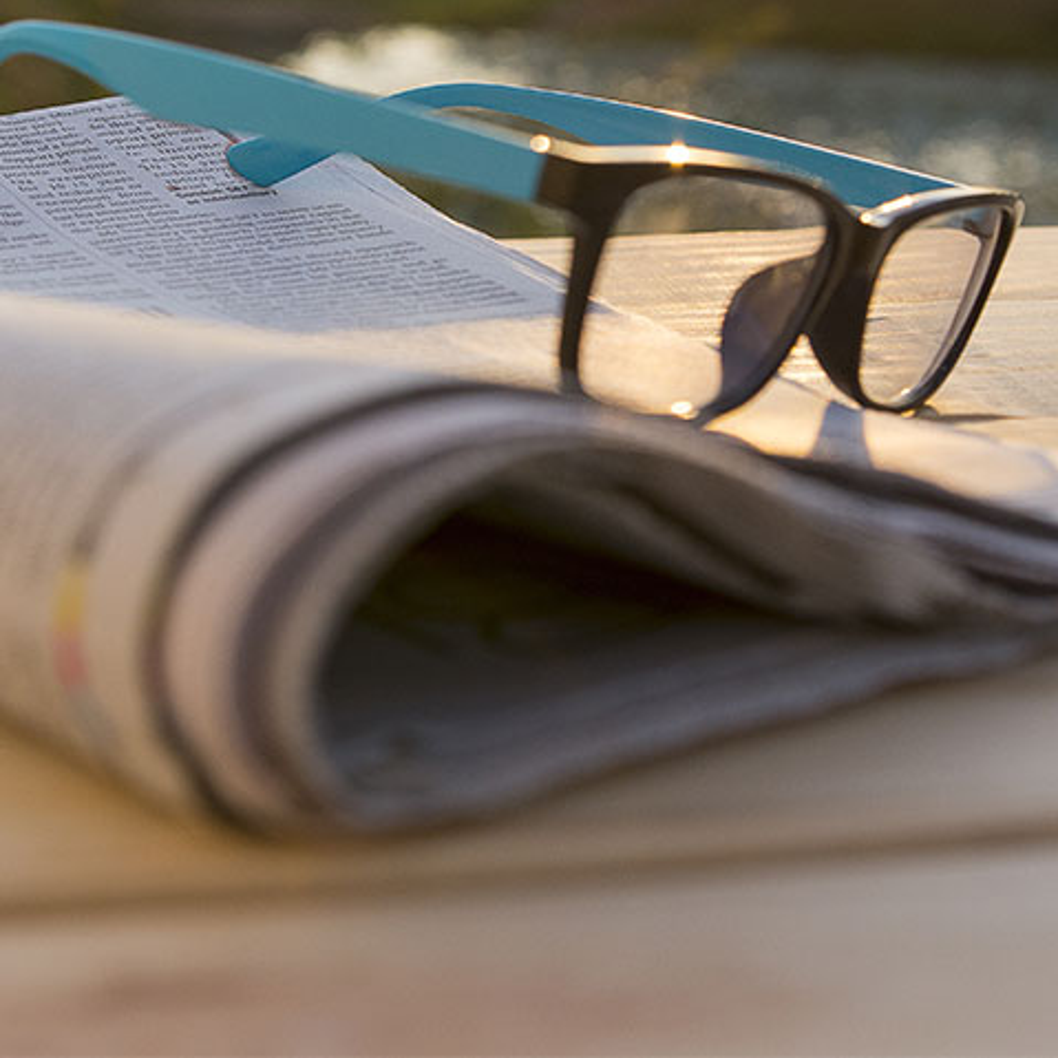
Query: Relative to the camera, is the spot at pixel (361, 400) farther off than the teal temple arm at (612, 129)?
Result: No
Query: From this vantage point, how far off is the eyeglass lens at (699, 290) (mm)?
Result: 524
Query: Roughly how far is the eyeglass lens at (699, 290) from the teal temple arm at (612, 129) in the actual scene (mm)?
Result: 45
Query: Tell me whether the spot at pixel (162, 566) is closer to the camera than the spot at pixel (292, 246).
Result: Yes
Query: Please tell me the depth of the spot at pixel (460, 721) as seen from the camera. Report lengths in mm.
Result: 368
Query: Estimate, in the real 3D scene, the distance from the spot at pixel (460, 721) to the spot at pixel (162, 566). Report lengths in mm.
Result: 46
